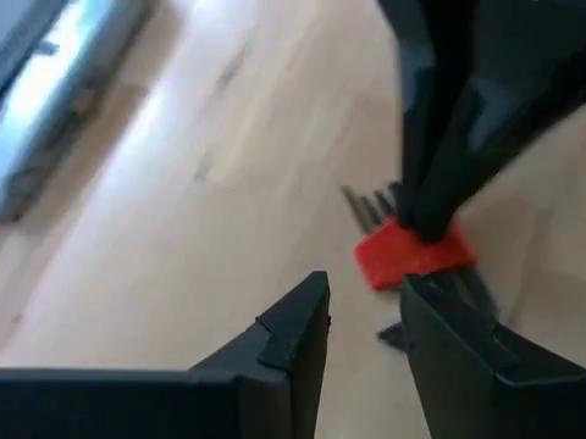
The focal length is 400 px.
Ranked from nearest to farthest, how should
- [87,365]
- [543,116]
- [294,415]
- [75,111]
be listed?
[294,415], [543,116], [87,365], [75,111]

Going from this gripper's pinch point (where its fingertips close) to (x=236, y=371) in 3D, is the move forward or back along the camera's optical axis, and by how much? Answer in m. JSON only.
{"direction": "back", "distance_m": 0.050}

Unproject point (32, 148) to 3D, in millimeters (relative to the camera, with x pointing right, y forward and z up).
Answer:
(-109, 175, 30)

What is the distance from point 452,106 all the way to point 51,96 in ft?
0.54

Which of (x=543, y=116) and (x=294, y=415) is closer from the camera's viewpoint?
(x=294, y=415)

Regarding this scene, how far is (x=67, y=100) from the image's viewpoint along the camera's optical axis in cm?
18.2

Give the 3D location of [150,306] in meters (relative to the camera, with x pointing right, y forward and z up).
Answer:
(-0.052, 0.150, -0.032)

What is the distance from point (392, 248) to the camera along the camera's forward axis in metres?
0.13

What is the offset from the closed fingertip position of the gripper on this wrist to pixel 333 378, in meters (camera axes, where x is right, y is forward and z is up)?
(-0.007, 0.016, -0.030)

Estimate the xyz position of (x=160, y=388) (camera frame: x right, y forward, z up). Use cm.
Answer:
(-1.2, 3.6, -1.5)

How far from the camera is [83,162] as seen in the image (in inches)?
7.21

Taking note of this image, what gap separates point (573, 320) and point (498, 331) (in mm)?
65

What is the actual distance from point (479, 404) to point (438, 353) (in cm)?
1.6

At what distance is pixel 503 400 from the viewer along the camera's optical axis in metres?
0.05

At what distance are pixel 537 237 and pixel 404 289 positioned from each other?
58mm

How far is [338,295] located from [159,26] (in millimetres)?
163

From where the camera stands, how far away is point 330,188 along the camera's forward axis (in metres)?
0.15

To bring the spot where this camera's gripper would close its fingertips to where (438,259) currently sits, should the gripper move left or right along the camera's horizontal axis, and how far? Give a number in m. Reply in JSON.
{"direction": "right", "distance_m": 0.028}

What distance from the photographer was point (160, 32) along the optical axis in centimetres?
20.1

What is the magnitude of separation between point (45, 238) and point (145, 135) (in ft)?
0.20

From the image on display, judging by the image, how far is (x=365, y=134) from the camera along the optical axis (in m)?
0.15

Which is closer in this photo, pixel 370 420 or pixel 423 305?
pixel 423 305

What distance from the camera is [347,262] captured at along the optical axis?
0.447 feet

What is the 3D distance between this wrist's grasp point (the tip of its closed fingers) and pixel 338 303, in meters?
0.03

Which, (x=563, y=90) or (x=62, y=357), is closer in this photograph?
(x=563, y=90)

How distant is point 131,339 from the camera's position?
0.15 metres

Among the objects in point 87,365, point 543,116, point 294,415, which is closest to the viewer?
point 294,415
